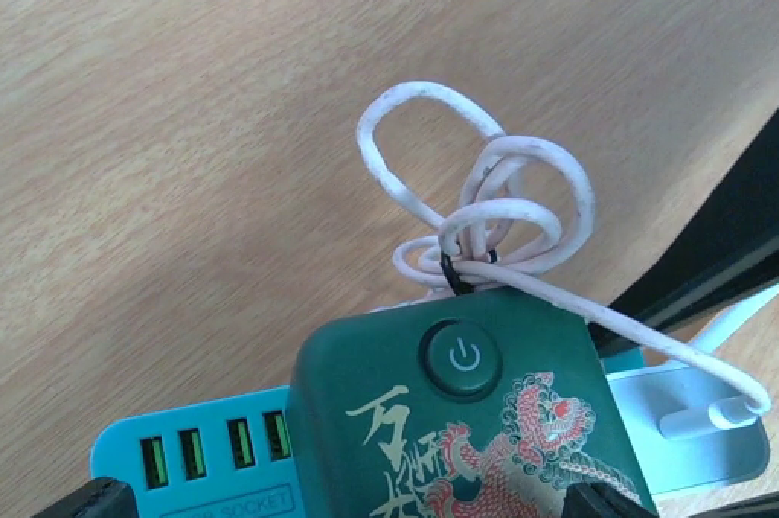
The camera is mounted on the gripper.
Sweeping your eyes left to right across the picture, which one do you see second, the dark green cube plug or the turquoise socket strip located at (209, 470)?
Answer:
the dark green cube plug
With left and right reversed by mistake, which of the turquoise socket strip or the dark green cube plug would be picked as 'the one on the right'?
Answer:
the turquoise socket strip
